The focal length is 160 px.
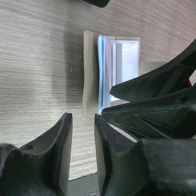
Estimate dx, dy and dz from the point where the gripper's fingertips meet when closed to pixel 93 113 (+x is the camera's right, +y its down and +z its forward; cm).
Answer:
(0.6, 0.6, 10.6)

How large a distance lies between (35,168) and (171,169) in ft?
0.12

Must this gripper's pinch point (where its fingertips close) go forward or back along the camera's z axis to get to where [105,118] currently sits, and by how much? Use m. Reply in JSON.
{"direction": "forward", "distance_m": 0.024}

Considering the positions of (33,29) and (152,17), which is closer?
(33,29)

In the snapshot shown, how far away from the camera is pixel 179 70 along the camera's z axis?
181 mm

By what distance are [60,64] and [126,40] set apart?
120 mm

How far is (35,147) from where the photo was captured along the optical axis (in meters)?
0.07

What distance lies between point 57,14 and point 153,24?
0.632 feet

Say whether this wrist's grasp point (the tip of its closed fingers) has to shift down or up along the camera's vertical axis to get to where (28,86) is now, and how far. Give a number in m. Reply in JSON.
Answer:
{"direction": "up", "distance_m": 0.033}

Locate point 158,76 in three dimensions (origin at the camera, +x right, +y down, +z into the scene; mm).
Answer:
(69, -25, 189)

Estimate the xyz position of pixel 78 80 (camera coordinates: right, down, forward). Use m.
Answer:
(-0.028, -0.025, 0.227)

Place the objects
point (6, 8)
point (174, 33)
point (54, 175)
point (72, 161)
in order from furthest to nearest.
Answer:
1. point (174, 33)
2. point (72, 161)
3. point (6, 8)
4. point (54, 175)

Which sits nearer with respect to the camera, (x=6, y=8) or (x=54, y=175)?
(x=54, y=175)

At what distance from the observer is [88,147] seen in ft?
0.87

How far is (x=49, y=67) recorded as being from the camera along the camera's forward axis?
19.8 centimetres

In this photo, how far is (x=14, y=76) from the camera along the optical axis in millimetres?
175

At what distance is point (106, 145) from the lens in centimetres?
7.9

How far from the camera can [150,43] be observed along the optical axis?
30.9cm

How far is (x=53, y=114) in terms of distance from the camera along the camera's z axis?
0.21m

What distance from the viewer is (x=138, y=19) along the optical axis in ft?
0.91

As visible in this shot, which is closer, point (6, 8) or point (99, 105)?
point (6, 8)

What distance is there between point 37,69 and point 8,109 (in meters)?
0.06

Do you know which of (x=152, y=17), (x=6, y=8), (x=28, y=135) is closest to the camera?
(x=6, y=8)

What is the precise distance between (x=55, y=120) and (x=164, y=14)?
0.950 feet

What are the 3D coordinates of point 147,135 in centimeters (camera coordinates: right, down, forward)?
(5.1, 3.9, 17.1)

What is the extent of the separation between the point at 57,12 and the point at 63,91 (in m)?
0.10

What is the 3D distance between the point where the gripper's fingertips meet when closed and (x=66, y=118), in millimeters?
22
